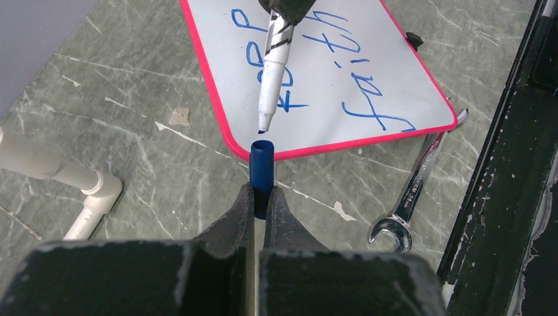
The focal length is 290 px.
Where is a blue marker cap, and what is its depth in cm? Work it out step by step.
Position in the image: (262, 151)
Opposite edges: (250, 180), (273, 180)
Size in pixels = 273 - 250 = 23 px
Real size ≈ 1.1 cm
Depth = focal length * real size / size in pixels = 290 * 1.1 / 23 = 13.9 cm
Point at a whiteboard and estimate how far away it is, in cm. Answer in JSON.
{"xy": [361, 99], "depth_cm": 29.0}
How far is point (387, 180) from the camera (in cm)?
35.8
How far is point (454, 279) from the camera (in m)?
0.31
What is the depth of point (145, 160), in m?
0.42
